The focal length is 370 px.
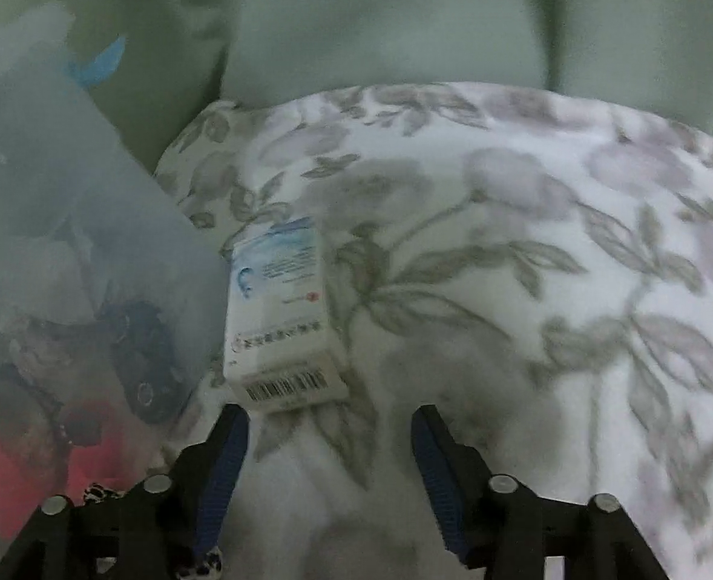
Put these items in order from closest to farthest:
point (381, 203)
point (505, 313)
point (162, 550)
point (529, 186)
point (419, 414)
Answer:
point (162, 550) < point (419, 414) < point (505, 313) < point (529, 186) < point (381, 203)

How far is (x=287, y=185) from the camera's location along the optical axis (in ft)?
0.746

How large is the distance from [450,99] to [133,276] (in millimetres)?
203

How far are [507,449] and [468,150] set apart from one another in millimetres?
154

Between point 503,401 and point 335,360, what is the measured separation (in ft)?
0.208

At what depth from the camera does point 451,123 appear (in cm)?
20.7

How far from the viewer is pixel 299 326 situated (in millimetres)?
136

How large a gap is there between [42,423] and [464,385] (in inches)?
6.55

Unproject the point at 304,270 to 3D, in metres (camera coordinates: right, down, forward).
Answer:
(-0.021, -0.008, 0.150)

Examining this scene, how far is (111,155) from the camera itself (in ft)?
0.332

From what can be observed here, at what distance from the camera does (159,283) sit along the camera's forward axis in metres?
0.138

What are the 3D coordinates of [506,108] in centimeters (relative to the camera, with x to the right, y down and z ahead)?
(9.0, -10.8, 18.9)

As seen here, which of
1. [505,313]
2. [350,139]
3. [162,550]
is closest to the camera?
[162,550]

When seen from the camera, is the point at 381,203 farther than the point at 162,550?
Yes

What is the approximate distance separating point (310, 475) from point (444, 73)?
236mm

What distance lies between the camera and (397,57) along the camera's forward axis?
20.9 cm

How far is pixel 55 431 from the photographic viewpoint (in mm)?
106

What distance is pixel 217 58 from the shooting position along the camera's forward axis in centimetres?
29.7

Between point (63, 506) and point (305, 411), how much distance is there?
10.2cm

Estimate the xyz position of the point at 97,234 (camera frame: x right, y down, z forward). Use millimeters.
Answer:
(-90, -21, 107)

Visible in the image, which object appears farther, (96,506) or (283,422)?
(283,422)

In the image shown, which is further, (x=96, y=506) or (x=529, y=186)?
(x=529, y=186)

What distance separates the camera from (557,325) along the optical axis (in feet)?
0.421
